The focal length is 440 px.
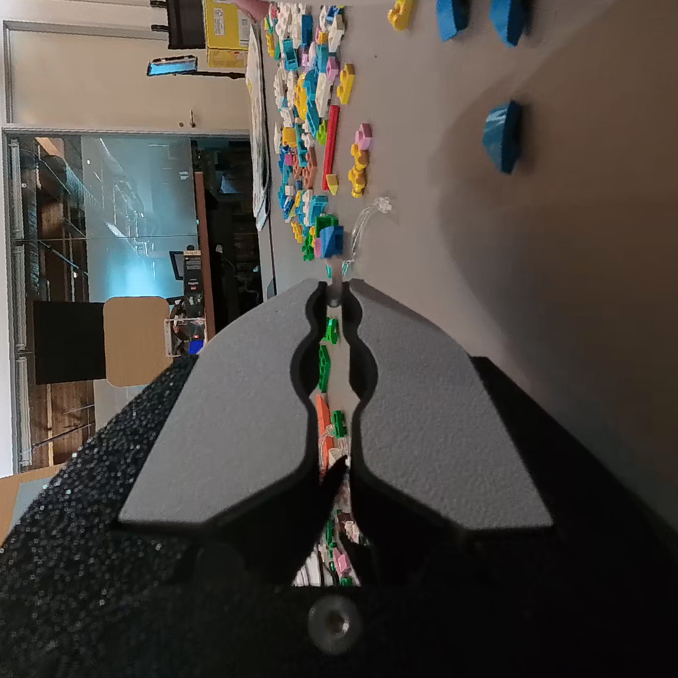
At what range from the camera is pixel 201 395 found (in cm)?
8.5

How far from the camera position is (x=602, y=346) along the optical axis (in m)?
0.083

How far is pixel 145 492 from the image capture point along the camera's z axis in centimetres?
6.8

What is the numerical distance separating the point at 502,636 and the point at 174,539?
0.043m

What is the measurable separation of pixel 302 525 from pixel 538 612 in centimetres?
3.8

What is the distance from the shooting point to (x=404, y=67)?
15.0 centimetres

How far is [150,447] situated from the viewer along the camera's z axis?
7.5 cm

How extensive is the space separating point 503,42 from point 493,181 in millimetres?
30

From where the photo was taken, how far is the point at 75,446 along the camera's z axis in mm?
3880

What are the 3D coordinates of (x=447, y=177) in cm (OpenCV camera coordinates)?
(3.2, -4.8, 13.0)

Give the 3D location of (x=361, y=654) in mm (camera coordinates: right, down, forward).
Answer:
(2, 34, 49)

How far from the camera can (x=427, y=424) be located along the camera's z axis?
0.265ft

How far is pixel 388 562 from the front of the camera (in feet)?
0.489

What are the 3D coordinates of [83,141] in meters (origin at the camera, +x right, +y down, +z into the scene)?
(-2.247, -1.747, 3.768)

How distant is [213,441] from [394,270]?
0.116m

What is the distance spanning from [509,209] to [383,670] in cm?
9.4

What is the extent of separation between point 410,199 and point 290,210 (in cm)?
22.7

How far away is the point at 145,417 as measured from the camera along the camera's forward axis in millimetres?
80
